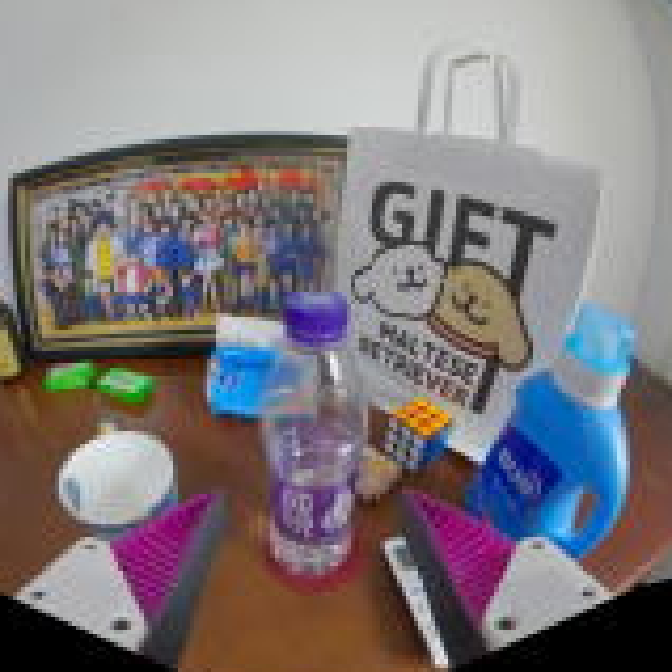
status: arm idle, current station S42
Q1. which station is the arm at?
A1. Station S42

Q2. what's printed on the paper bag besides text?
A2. Two cartoon dogs, one white and one tan

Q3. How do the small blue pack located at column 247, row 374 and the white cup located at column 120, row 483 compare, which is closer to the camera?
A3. white cup

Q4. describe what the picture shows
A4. A gripper with purple-ridged fingers faces a brown table holding a plastic bottle, a white cup, a puzzle cube, a blue jug, a paper bag and a framed group photo.

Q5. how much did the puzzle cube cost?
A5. Can't tell the cube's price from a photo.

